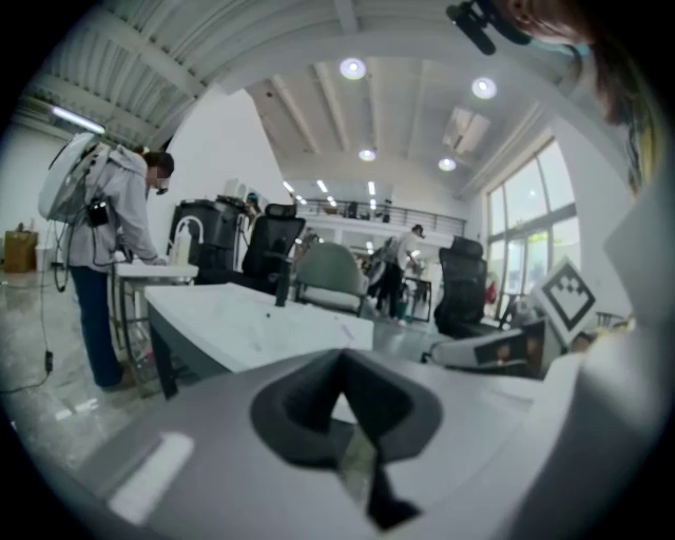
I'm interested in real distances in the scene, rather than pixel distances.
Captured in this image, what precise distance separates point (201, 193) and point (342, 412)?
2571 millimetres

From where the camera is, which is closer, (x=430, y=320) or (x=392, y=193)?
(x=430, y=320)

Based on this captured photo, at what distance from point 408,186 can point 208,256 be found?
6807 mm

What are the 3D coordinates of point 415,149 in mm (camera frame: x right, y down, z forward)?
(2932, -4691, 4920)

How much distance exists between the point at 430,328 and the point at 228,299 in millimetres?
2503

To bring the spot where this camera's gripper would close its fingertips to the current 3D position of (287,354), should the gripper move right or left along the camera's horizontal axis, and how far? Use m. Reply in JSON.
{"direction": "left", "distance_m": 0.111}

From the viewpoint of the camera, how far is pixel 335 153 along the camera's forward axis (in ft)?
19.845

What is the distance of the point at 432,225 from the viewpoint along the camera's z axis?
551.3 centimetres

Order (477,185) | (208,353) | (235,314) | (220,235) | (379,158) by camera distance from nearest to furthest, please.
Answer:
(208,353) < (235,314) < (220,235) < (477,185) < (379,158)

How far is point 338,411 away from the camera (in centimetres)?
17.7

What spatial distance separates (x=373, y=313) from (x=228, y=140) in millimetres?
3562

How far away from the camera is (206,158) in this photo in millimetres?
1414

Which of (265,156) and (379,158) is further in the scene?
(379,158)

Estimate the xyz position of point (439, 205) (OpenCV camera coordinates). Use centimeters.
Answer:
(396.0, -258.8, 542.6)

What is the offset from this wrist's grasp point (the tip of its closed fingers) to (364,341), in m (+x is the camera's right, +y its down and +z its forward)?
(0.061, 0.139, 0.298)

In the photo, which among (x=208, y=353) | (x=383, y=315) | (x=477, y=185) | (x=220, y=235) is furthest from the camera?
(x=477, y=185)

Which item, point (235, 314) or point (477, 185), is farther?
point (477, 185)

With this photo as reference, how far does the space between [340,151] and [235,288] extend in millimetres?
7585

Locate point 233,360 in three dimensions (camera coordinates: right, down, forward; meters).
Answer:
(-0.184, 0.157, 0.227)

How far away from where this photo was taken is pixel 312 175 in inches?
246.76

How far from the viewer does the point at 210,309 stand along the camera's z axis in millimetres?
381

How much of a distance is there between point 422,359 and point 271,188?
3995 millimetres

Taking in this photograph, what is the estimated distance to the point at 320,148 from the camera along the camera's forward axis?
6151 mm

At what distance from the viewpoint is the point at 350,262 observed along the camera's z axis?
2.856 feet

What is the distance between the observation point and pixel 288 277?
568 millimetres

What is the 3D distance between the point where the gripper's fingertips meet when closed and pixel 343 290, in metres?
0.811

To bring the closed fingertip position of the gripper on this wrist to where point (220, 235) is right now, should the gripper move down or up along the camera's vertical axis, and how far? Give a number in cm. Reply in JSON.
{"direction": "up", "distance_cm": 34.9}
